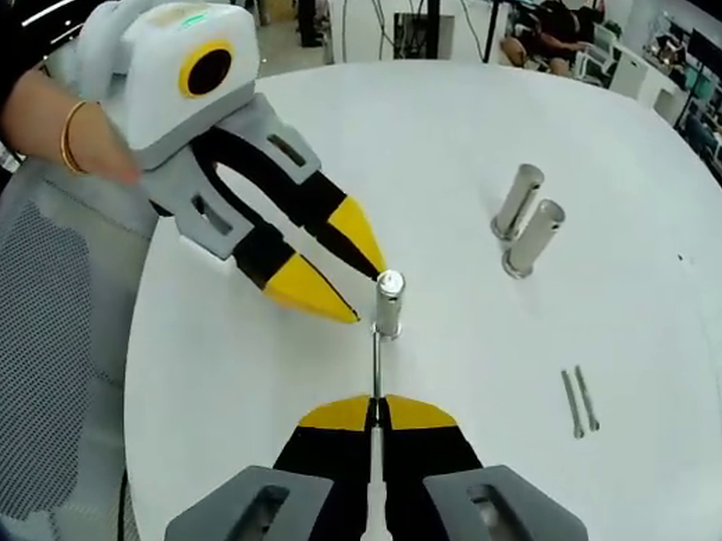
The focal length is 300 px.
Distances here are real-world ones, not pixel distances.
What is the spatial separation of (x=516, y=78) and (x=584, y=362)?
19.88 inches

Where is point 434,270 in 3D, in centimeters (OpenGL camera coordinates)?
(5.3, 0.0, -20.8)

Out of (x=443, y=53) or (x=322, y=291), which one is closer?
(x=322, y=291)

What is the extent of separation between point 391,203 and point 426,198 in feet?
0.103

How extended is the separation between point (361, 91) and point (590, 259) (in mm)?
354

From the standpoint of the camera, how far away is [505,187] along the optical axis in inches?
9.84

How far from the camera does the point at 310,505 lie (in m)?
0.044

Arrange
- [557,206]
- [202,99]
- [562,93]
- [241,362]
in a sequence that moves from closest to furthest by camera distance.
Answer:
[202,99] → [557,206] → [241,362] → [562,93]

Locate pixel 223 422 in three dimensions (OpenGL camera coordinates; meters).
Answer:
(-0.089, -0.098, -0.157)

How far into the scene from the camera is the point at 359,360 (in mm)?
177

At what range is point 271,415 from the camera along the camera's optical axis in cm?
16.0

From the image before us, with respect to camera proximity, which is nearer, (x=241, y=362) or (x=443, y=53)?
(x=241, y=362)

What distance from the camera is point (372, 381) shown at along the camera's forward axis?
6.70 inches

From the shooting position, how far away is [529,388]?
0.159 m

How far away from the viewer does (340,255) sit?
0.158 metres

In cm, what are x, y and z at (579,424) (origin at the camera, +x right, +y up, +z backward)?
(14.8, -10.6, -13.9)

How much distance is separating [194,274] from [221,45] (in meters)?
0.184

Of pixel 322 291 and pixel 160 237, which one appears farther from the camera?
pixel 160 237

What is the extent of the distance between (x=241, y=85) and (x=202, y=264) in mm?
156

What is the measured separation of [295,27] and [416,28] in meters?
3.040

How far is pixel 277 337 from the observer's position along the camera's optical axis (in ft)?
0.614

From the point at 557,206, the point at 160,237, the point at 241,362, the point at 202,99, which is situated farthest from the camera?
the point at 160,237

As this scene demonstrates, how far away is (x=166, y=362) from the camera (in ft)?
0.581
